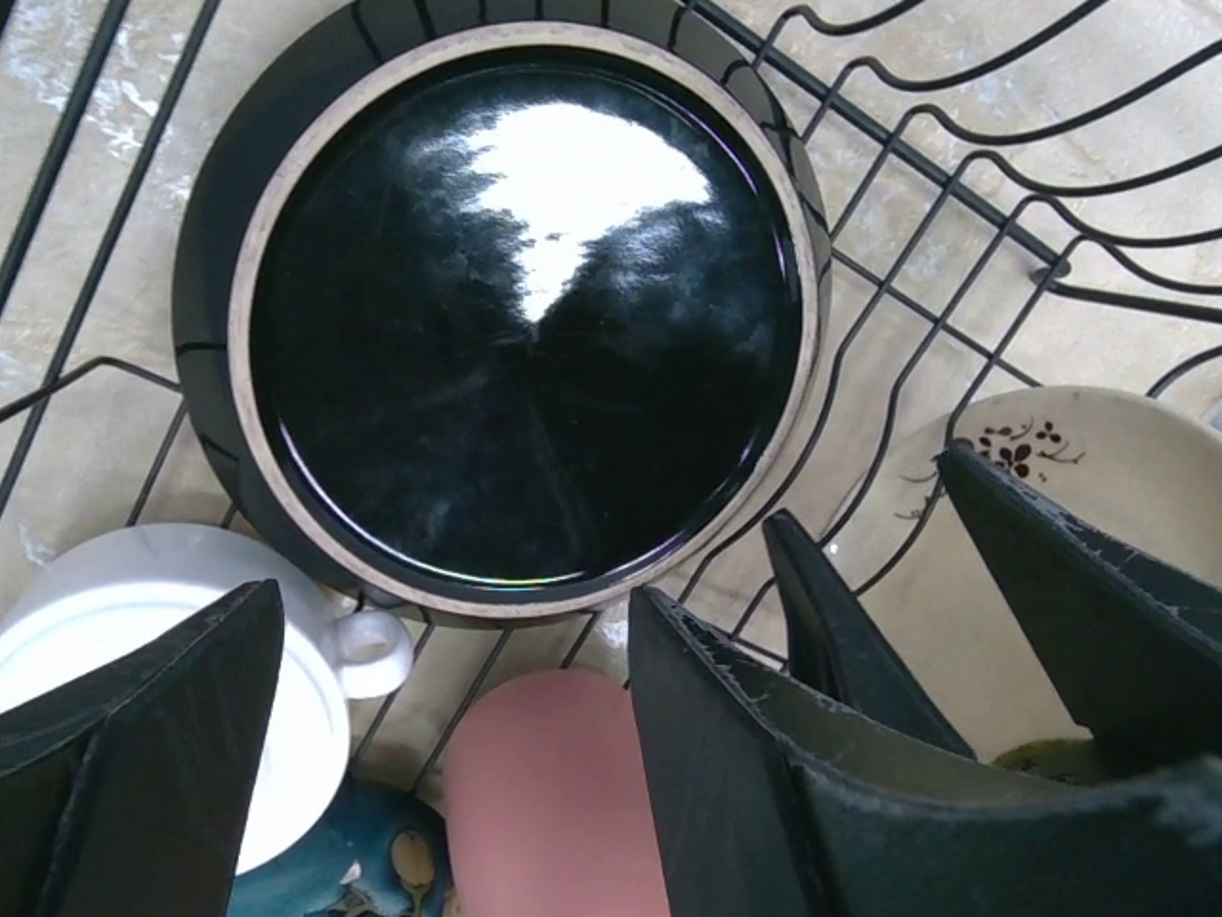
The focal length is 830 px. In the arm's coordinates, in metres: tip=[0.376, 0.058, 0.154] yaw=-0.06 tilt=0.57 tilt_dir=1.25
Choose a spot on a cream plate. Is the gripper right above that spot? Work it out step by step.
Cream plate: at (1142, 472)
Where the gripper would land: (413, 451)
Error right in the image ≈ 0.220 m
Error up in the image ≈ -0.007 m
Image right, in the arm's axes = (cos(yaw), sin(yaw)) = (cos(-0.06), sin(-0.06)) = (0.998, -0.060)
Image up, in the arm's axes = (-sin(yaw), cos(yaw)) = (0.060, 0.998)
Move = error right × image right + error up × image up = 0.220 × (0.998, -0.060) + (-0.007) × (0.060, 0.998) = (0.219, -0.020) m
New position = tip + move = (0.376, 0.058) + (0.219, -0.020) = (0.595, 0.038) m
Length of the move = √(0.219² + (-0.020)²) = 0.220 m
Lined up (within 0.02 m)? 0.220 ≥ 0.02, so no
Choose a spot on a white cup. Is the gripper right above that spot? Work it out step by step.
White cup: at (142, 574)
Where the gripper would land: (413, 451)
Error right in the image ≈ -0.074 m
Error up in the image ≈ -0.025 m
Image right, in the arm's axes = (cos(yaw), sin(yaw)) = (cos(-0.06), sin(-0.06)) = (0.998, -0.060)
Image up, in the arm's axes = (-sin(yaw), cos(yaw)) = (0.060, 0.998)
Move = error right × image right + error up × image up = -0.074 × (0.998, -0.060) + (-0.025) × (0.060, 0.998) = (-0.075, -0.021) m
New position = tip + move = (0.376, 0.058) + (-0.075, -0.021) = (0.301, 0.037) m
Length of the move = √((-0.075)² + (-0.021)²) = 0.078 m
Lined up (within 0.02 m)? 0.078 ≥ 0.02, so no
